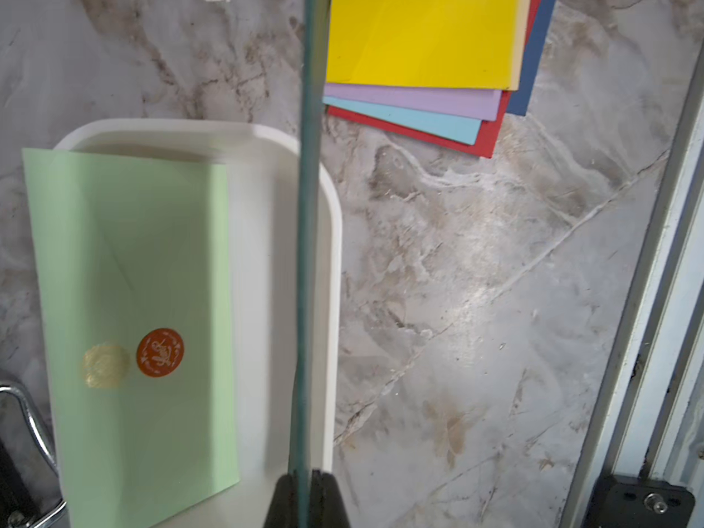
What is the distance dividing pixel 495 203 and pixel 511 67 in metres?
0.078

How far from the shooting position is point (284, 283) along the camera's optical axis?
26.0 centimetres

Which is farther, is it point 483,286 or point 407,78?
point 483,286

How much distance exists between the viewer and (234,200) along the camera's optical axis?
0.249 metres

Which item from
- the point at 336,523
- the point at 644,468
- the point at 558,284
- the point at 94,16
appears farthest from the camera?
the point at 644,468

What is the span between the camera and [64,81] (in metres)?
0.229

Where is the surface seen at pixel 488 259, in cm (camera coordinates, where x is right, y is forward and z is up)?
(9.4, 27.6, 0.2)

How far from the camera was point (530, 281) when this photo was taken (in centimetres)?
28.2

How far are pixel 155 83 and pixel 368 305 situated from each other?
0.656ft

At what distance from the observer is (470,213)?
0.270 metres

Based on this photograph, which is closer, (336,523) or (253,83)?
(336,523)

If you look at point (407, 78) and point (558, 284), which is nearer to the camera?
point (407, 78)

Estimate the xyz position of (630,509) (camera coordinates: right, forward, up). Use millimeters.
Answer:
(210, 305, -176)

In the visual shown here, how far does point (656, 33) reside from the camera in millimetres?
267

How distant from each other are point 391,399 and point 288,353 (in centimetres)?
8.4

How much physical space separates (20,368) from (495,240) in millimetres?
356

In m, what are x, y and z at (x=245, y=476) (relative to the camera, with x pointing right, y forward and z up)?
(-0.081, 0.270, -0.151)

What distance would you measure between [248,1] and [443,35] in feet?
0.401

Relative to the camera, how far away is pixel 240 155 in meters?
0.227

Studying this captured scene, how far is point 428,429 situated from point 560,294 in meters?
0.132

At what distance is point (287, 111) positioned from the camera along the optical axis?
248mm

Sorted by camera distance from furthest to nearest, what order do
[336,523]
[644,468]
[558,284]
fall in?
1. [644,468]
2. [558,284]
3. [336,523]

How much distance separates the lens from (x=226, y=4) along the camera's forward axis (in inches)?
9.27
